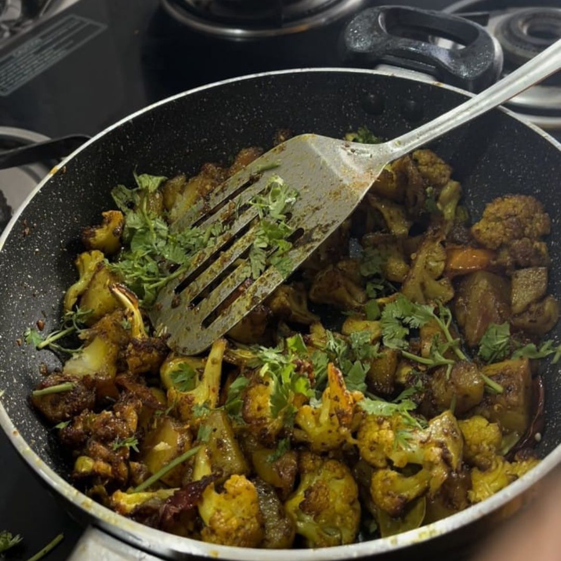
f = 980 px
- Would the cauliflower floret at (407, 452) go between two walls 0.93 in apart?
- No
- Guess how far the pot handle at (422, 54) is from the lens. In inches, please.
- ~18.9 in
- How wide does the cilantro stem at (166, 469) measure? In inches, please.
- ~0.1 in
- What would the cilantro stem at (166, 469) measure tip to tip? In inches, please.
- ~1.3 in
- What is the distance between the cauliflower floret at (407, 452) and the cilantro stem at (166, 469), measured point to point? In inches, please.
- ~3.7 in
- Of the spatula slotted head and the cauliflower floret at (407, 452), which one is farther from the camera?
- The spatula slotted head
